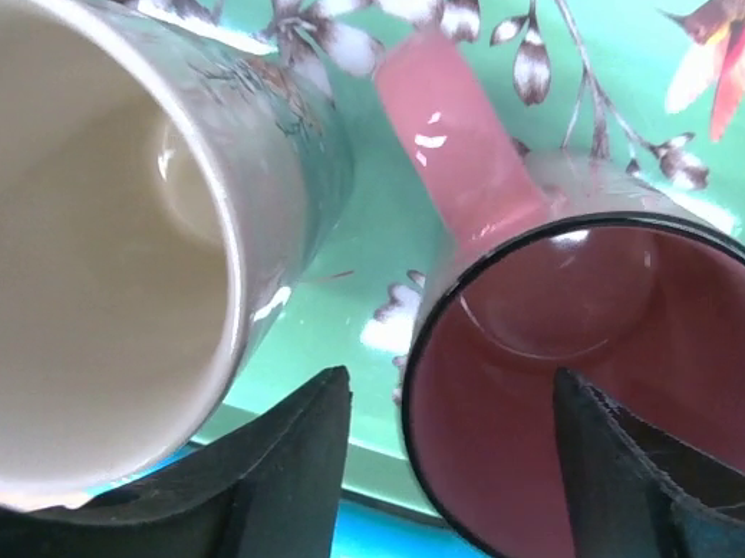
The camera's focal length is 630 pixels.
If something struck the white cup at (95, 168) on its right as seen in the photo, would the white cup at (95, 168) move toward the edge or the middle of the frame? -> the edge
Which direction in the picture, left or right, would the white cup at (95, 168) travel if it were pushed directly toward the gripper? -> right
